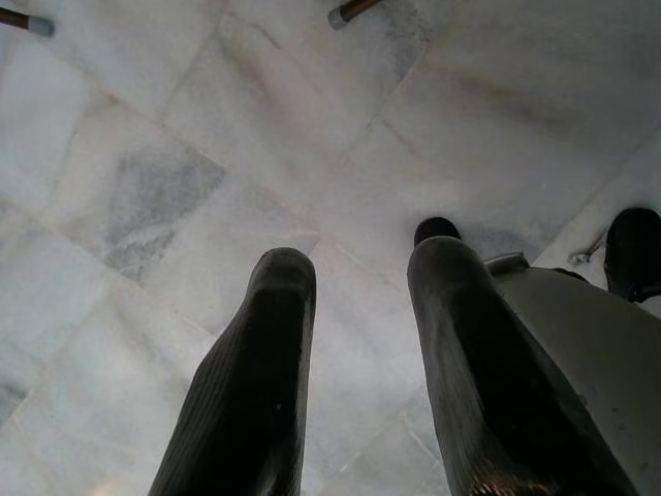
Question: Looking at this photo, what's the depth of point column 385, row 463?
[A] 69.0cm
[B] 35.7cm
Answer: A

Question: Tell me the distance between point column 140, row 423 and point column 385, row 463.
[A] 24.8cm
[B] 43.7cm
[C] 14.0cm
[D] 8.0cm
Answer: B

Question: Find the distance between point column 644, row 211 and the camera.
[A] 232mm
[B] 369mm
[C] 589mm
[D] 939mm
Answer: C

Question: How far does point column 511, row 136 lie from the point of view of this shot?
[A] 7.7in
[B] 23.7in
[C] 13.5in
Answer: B

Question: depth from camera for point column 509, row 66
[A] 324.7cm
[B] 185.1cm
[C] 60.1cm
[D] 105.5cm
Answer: C

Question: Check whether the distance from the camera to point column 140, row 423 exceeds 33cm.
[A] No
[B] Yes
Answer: B

